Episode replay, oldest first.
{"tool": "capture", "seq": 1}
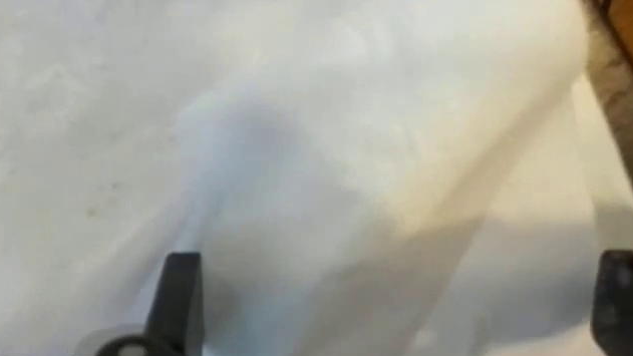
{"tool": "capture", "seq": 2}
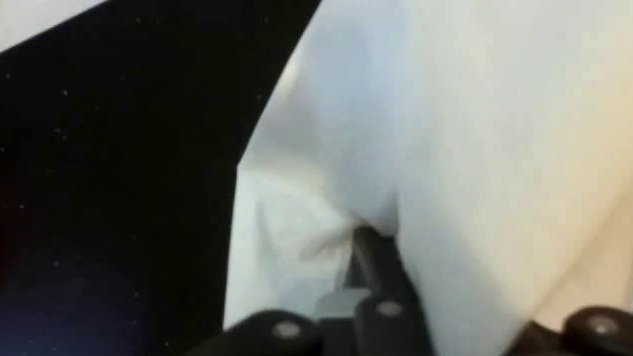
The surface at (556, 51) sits 13.9 centimetres from the camera.
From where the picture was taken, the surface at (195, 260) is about 32.0 centimetres away.
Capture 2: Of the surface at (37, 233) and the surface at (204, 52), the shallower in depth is the surface at (204, 52).
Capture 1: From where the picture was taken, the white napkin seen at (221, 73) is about 15.1 centimetres away.
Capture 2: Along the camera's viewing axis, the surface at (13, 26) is 25.3 centimetres out.
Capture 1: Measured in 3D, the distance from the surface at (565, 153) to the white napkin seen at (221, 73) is 7.5 centimetres.
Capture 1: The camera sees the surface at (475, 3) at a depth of 14.5 centimetres.
